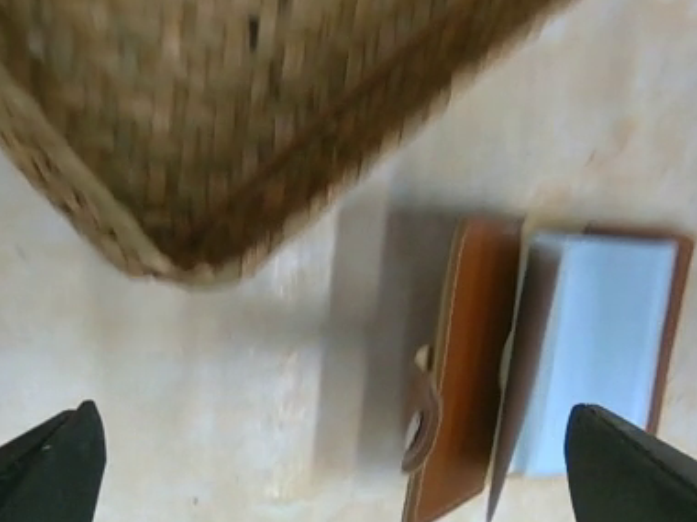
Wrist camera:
point (450, 521) depth (from camera) - 31.0 centimetres
point (452, 519) depth (from camera) - 31.0 centimetres
point (320, 11) depth (from camera) - 25.6 centimetres
point (305, 352) depth (from camera) - 27.1 centimetres
